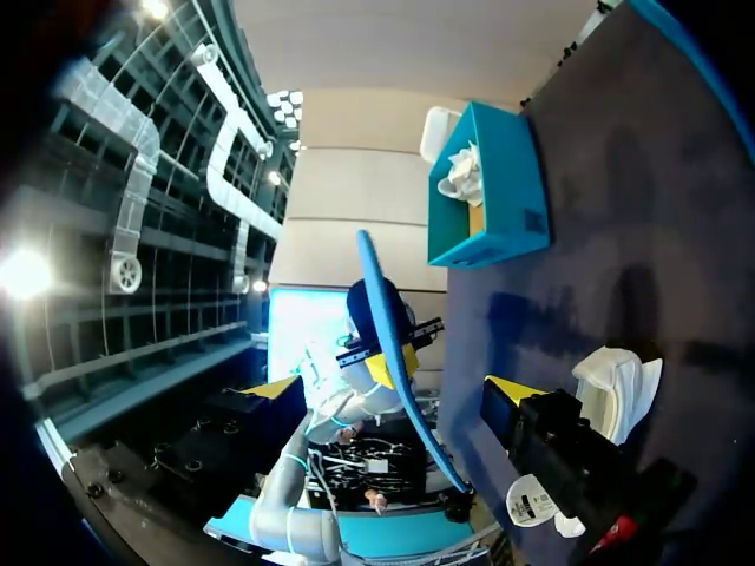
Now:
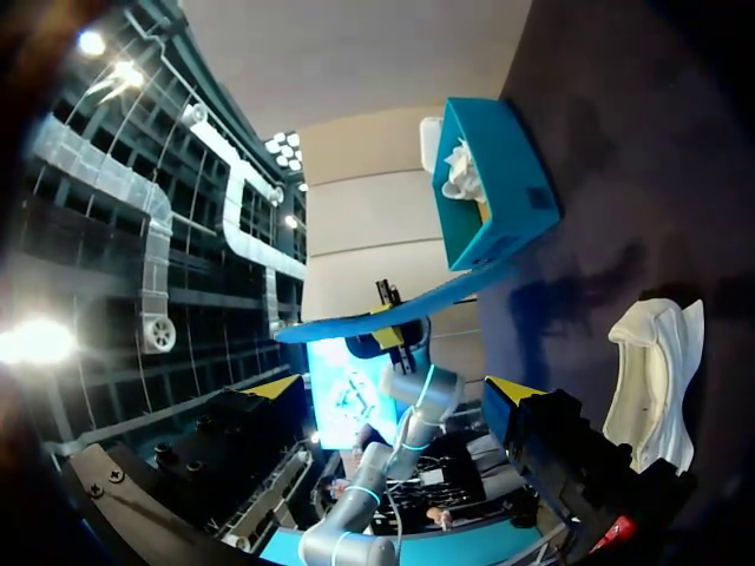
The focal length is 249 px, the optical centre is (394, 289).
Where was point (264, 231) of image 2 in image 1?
[246, 183]
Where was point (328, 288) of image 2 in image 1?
[302, 253]
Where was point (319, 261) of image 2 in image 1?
[297, 224]
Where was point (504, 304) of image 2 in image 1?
[473, 308]
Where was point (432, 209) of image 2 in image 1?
[421, 198]
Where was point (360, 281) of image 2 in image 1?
[336, 252]
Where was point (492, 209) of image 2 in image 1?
[487, 220]
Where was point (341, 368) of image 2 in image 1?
[300, 335]
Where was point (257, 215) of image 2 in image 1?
[243, 165]
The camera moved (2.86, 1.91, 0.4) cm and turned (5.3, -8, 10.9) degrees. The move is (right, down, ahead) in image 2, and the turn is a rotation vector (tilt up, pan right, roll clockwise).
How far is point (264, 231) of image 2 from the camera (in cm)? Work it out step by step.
Same point in image 1: (246, 183)
Lens distortion: too large to triangulate
Depth by eye ≈ 525.6 cm
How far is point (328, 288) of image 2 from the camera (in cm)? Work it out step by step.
Same point in image 1: (302, 253)
Lens distortion: small
With the camera's turn undone = (302, 253) rotated by (-5.3, 8, -10.9) degrees = (337, 291)
Disparity in x = 337 - 328 = 9 px, too small to triangulate
Depth by eye ≈ 210.7 cm
